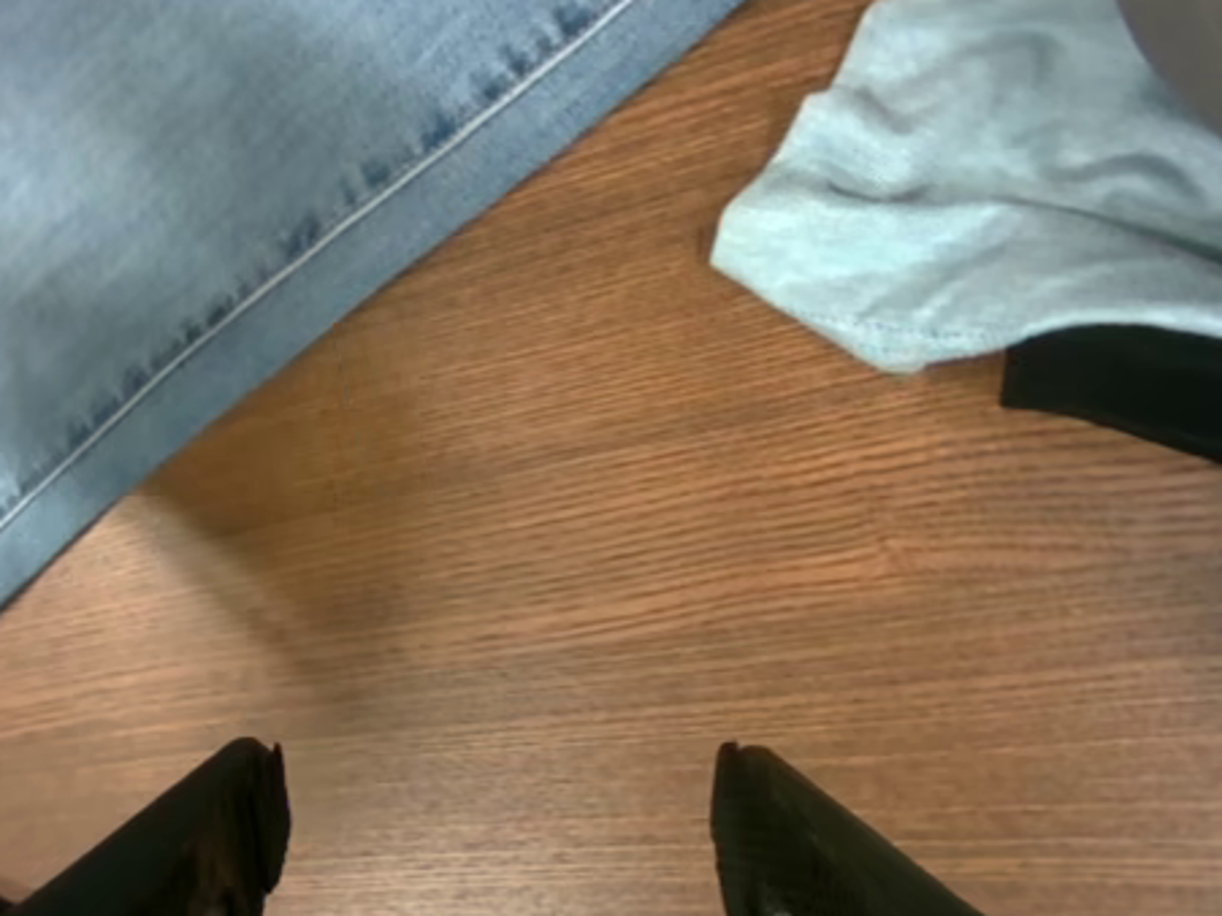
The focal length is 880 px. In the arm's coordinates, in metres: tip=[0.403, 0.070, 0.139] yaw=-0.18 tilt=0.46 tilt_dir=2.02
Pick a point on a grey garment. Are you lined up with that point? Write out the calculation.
Grey garment: at (998, 201)
Spot straight below the gripper: (659, 558)
Offset right in the picture ~ 0.077 m
Offset up in the picture ~ 0.088 m
Picture right, in the arm's axes = (cos(yaw), sin(yaw)) = (cos(-0.18), sin(-0.18)) = (0.984, -0.179)
Picture up, in the arm's axes = (-sin(yaw), cos(yaw)) = (0.179, 0.984)
Move = offset right * picture right + offset up * picture up = 0.077 * (0.984, -0.179) + 0.088 * (0.179, 0.984) = (0.092, 0.073) m
Goal = tip + move = (0.403, 0.070) + (0.092, 0.073) = (0.495, 0.143) m
Distance to move = sqrt(0.092**2 + 0.073**2) = 0.117 m
Lined up (within 0.02 m)? 0.117 >= 0.02, so no
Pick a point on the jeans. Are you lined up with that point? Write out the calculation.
Jeans: at (147, 161)
Spot straight below the gripper: (659, 558)
Offset right in the picture ~ -0.163 m
Offset up in the picture ~ 0.120 m
Picture right, in the arm's axes = (cos(yaw), sin(yaw)) = (cos(-0.18), sin(-0.18)) = (0.984, -0.179)
Picture up, in the arm's axes = (-sin(yaw), cos(yaw)) = (0.179, 0.984)
Move = offset right * picture right + offset up * picture up = -0.163 * (0.984, -0.179) + 0.120 * (0.179, 0.984) = (-0.139, 0.147) m
Goal = tip + move = (0.403, 0.070) + (-0.139, 0.147) = (0.264, 0.217) m
Distance to move = sqrt((-0.139)**2 + 0.147**2) = 0.202 m
Lined up (within 0.02 m)? 0.202 >= 0.02, so no
